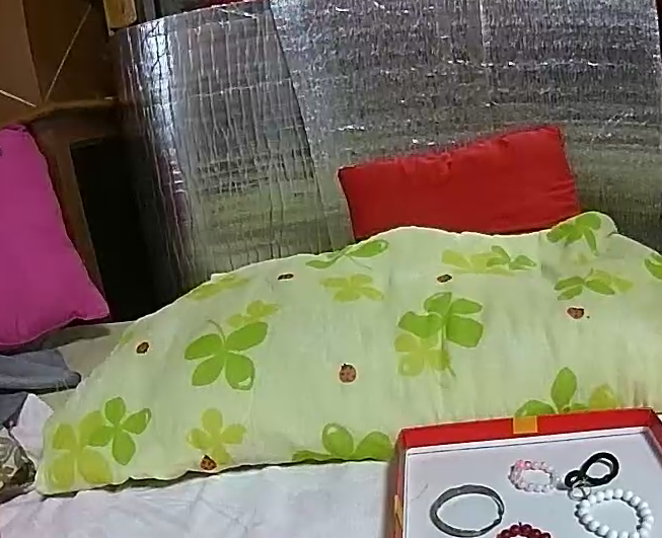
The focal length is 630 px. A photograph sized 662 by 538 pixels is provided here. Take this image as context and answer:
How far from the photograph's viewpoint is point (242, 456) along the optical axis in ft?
2.021

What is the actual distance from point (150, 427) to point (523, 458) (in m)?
0.391

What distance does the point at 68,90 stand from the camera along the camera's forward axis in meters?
1.046

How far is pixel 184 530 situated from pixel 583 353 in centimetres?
44.2

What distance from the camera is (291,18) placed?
1083mm

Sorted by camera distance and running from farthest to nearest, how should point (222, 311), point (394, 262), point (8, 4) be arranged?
1. point (8, 4)
2. point (394, 262)
3. point (222, 311)

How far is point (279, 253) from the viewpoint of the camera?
4.037ft

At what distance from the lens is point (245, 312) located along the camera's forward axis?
715 mm

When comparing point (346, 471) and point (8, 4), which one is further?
point (8, 4)

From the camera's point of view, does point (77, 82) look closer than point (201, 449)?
No

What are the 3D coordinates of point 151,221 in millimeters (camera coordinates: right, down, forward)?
(-356, -105, 1217)

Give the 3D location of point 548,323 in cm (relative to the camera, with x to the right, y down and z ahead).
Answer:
(23.1, 5.1, 63.4)

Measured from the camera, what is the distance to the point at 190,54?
111.9cm

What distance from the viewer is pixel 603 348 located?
1.996 feet

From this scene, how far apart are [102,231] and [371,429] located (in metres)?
0.725

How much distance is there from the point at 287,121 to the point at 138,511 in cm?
78.4

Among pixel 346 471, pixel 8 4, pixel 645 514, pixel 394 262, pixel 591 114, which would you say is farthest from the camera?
pixel 591 114

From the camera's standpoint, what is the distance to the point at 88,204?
106.2 cm

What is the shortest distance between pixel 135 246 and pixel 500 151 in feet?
2.355

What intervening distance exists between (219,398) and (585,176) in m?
0.833

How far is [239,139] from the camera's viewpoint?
1.169m

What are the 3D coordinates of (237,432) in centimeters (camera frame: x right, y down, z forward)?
(-9.6, 16.5, 61.5)

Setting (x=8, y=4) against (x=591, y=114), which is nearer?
(x=8, y=4)
